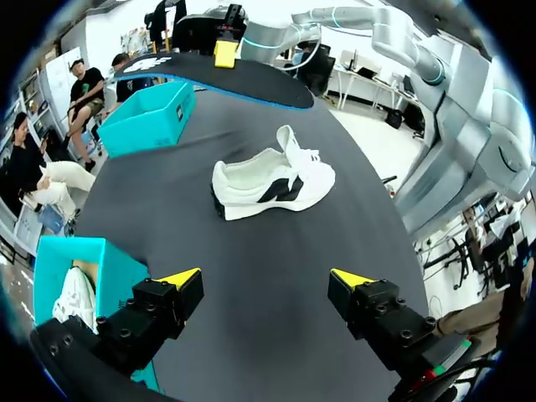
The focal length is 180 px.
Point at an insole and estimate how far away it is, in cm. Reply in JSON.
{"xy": [257, 81], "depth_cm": 16.2}
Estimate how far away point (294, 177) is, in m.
0.35
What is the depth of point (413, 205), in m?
0.58
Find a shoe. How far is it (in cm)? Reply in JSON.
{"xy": [291, 180], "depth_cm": 34.6}
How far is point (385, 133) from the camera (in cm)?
238.7
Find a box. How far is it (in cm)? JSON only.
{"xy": [149, 121], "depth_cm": 40.1}
